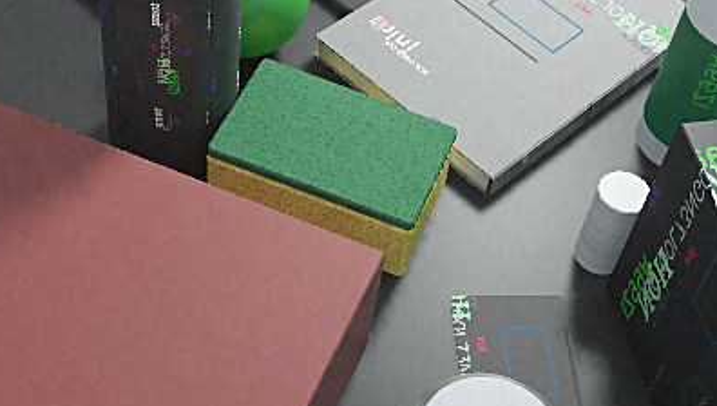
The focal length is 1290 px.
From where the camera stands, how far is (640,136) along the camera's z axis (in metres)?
0.663

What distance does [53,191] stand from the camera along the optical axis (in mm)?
516

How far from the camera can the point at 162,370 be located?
1.541 ft

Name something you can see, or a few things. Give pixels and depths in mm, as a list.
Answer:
- sponge (334,158): 583 mm
- book (507,40): 682 mm
- box (24,321): 477 mm

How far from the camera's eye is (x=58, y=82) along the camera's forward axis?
0.649 metres

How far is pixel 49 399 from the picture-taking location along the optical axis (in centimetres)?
45.8

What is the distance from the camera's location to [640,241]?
1.846 feet
